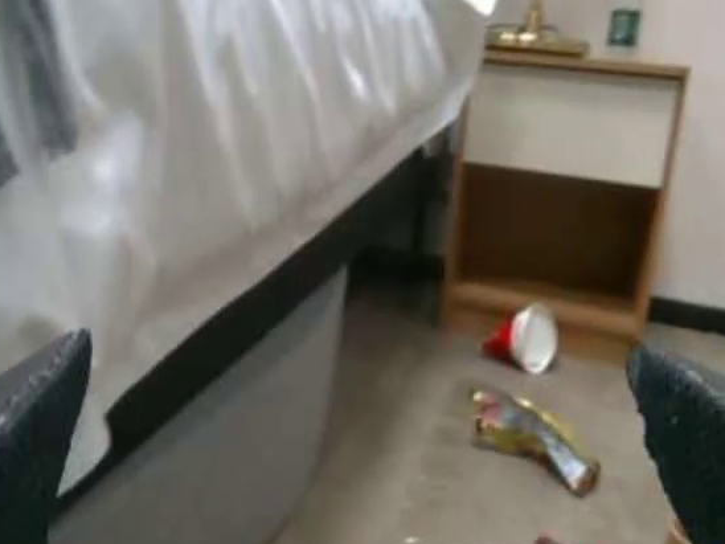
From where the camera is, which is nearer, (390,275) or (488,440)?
(488,440)

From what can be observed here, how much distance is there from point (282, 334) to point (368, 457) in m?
0.25

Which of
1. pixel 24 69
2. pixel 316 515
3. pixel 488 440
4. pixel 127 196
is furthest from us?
pixel 488 440

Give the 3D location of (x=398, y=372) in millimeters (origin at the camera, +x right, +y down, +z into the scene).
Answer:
(61, 134, 1147)

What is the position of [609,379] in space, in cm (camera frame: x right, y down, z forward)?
(44.4, 14.9, 122.7)

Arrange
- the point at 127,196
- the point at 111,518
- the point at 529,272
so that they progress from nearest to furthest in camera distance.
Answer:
1. the point at 127,196
2. the point at 111,518
3. the point at 529,272

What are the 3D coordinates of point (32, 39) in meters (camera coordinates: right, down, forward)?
(-0.138, -0.073, 0.261)

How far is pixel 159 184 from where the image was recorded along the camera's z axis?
364 millimetres

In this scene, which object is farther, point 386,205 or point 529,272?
point 529,272

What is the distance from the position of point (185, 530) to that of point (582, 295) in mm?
1027

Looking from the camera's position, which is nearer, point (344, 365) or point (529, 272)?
point (344, 365)

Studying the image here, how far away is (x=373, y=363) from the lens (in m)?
1.17

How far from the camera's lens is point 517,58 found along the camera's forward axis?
1.20 m

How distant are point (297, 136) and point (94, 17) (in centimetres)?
25.7

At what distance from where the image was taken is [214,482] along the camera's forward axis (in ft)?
1.97

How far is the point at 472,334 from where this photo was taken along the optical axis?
1326mm

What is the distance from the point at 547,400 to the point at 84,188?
3.134 feet

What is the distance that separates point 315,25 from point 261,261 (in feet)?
0.54

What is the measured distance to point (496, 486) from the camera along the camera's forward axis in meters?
0.88

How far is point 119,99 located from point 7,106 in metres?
0.07

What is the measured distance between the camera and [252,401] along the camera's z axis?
641 mm

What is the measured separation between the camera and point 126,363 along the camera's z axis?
36.0 cm

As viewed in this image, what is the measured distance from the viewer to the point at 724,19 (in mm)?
1389
